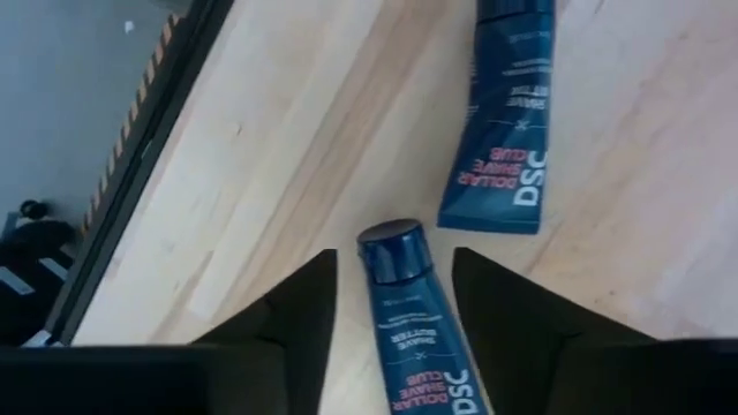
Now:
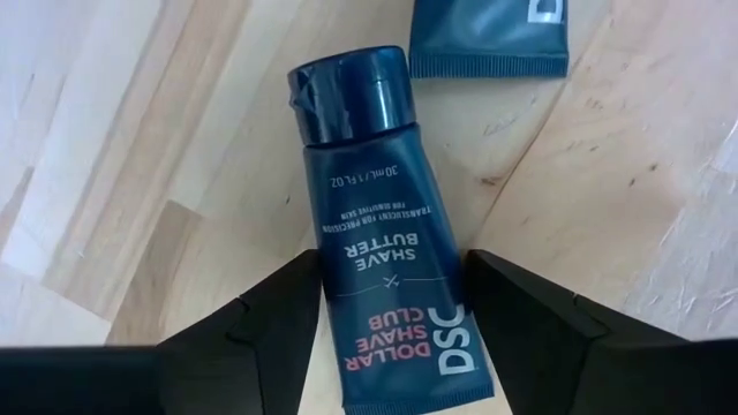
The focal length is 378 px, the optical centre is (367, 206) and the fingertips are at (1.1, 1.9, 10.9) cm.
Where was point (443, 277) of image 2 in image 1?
[454, 353]
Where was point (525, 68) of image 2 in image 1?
[511, 228]
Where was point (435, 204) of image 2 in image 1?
[447, 313]
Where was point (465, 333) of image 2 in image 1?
[469, 388]
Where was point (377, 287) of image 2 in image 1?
[412, 359]
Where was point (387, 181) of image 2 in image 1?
[415, 302]
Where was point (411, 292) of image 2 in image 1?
[433, 362]
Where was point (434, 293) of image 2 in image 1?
[448, 363]
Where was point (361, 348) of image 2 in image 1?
[403, 396]
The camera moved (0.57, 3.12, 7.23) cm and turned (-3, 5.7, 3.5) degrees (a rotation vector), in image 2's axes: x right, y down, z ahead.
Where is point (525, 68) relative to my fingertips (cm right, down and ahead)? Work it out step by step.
Same point in image 1: (511, 228)
Lens distortion: small
Corrected for the turn = (511, 228) rotated by (3, -5.7, -3.5) degrees = (470, 200)
Shift in y = 200 - 68 = 132 px
Pixels from centre = 200 - 206 = -6 px
Depth = (focal length * move down - pixels from centre * move ahead) / shift = (378 * 3.12 - (-6) * 7.23) / 132 = (1179.36 - (-43.38)) / 132 = 1222.74 / 132 = 9.3 cm
Right of the camera = (x - centre x) * depth / focal length = (525 - 367) * 9.3 / 378 = 3.9 cm
Down from the camera = (y - centre y) * depth / focal length = (68 - 206) * 9.3 / 378 = -3.4 cm
From the fingertips = (right, down, depth) - fingertips = (3.9, -3.4, 9.3) - (1.1, 1.9, 10.9) = (2.8, -5.3, -1.6) cm
Between the fingers? no
